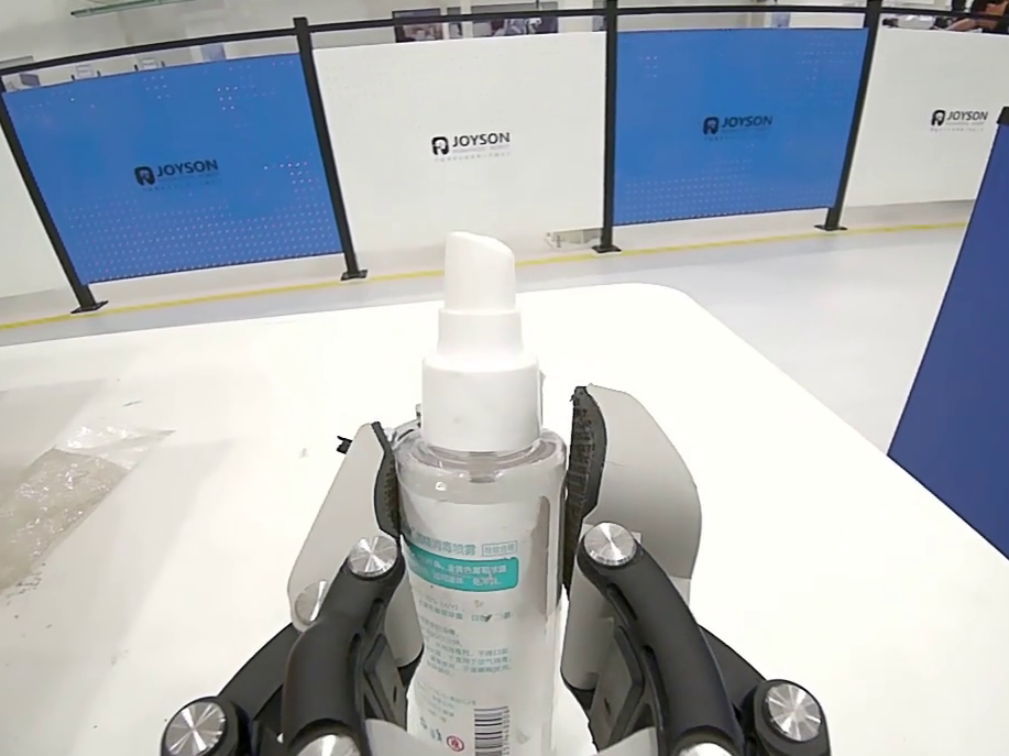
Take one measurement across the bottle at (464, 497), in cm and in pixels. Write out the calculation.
Physical size ≈ 3.3 cm
Endpoints: (401, 495), (561, 502)
Size in pixels = √((561 - 401)² + (502 - 495)²) = 160 px
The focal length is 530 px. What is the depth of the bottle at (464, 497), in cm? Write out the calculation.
Distance = focal length × physical size / size in pixels = 530 × 3.3 / 160 = 10.9 cm
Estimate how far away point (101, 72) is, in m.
2.306
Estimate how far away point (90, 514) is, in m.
0.252
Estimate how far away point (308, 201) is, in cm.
262.3
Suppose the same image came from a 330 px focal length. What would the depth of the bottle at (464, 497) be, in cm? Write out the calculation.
Distance = focal length × physical size / size in pixels = 330 × 3.3 / 160 = 6.8 cm
